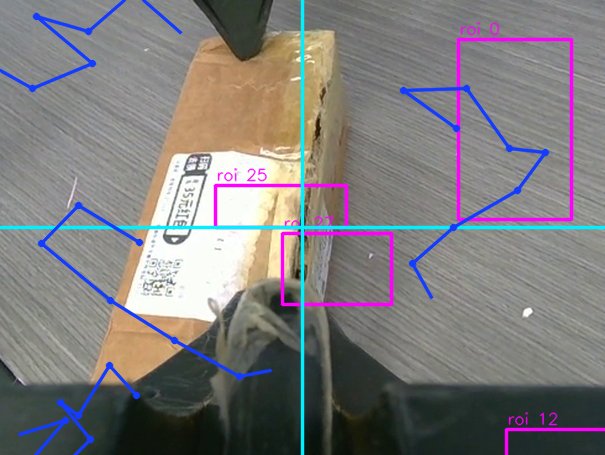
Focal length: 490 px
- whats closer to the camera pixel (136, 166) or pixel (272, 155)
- Pixel (272, 155)
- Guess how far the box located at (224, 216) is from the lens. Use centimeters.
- 19.9 cm
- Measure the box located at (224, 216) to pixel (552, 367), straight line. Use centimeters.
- 16.3 cm
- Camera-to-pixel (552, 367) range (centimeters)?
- 21.9 cm
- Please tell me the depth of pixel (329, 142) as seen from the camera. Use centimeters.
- 23.2 cm
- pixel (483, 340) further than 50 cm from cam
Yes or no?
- No
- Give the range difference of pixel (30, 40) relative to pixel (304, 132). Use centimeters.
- 18.7 cm
